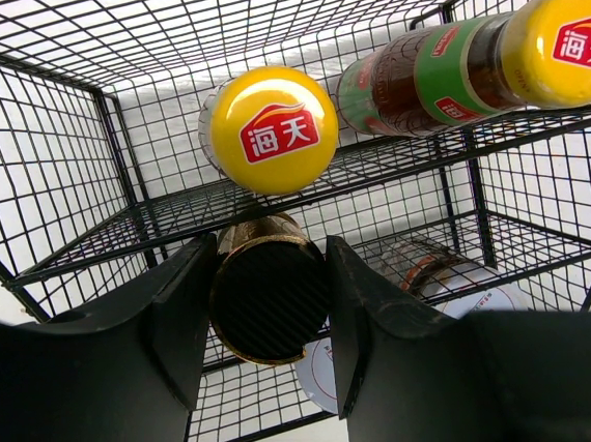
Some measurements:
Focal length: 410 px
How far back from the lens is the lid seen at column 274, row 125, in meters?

That's 0.099 meters.

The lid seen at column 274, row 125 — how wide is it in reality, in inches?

Probably around 1.3 inches.

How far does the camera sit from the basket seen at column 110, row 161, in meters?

Estimated at 0.296 meters.

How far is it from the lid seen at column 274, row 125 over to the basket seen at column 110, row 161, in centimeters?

23.4 centimeters or so.

